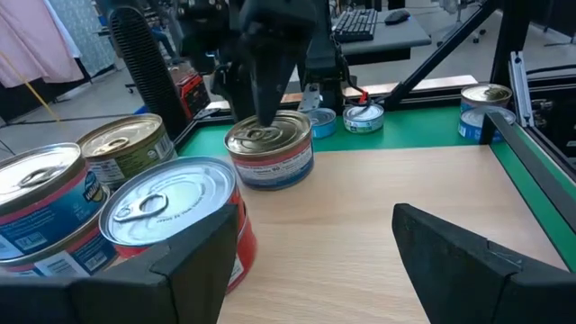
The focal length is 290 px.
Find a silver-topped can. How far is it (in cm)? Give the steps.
Position in the image: (363, 117)
Edges: (344, 121), (382, 117)
Apparent size = sqrt((382 - 344)^2 + (121 - 117)^2) = 38 px
Real size: about 7.9 cm
Distance = focal length * real size / apparent size = 290 * 7.9 / 38 = 60.3 cm
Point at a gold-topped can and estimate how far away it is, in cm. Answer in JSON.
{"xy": [487, 94], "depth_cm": 57.3}
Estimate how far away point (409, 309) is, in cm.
30.4
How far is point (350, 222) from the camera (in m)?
0.417
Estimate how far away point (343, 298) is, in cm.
32.8
